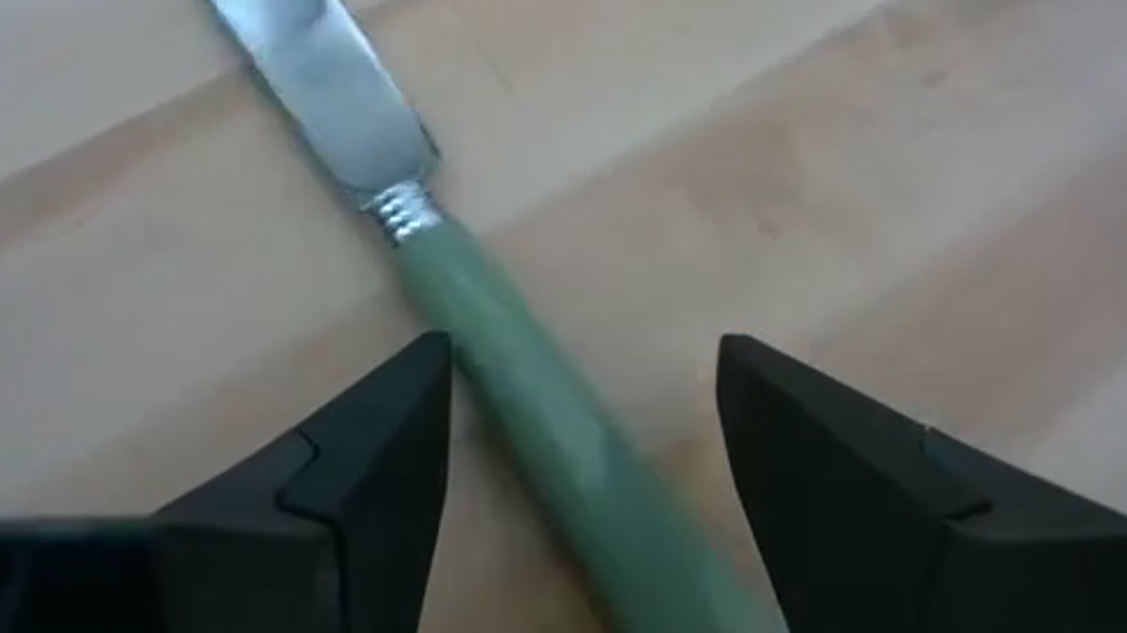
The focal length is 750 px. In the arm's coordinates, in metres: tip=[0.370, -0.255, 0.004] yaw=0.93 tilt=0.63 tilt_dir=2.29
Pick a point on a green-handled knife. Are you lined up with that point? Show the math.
Green-handled knife: at (469, 306)
Where the gripper would land if lowered vertically: (579, 368)
Gap right in the picture: about -0.017 m
Gap up in the picture: about 0.010 m
Picture right, in the arm's axes = (cos(yaw), sin(yaw)) = (cos(0.93), sin(0.93)) = (0.598, 0.802)
Picture up, in the arm's axes = (-sin(yaw), cos(yaw)) = (-0.802, 0.598)
Move = gap right * picture right + gap up * picture up = -0.017 * (0.598, 0.802) + 0.010 * (-0.802, 0.598) = (-0.018, -0.008) m
New position = tip + move = (0.370, -0.255) + (-0.018, -0.008) = (0.352, -0.263) m
Length of the move = sqrt((-0.018)^2 + (-0.008)^2) = 0.01970 m
Lined up (within 0.02 m)? 0.01970 < 0.02, so yes
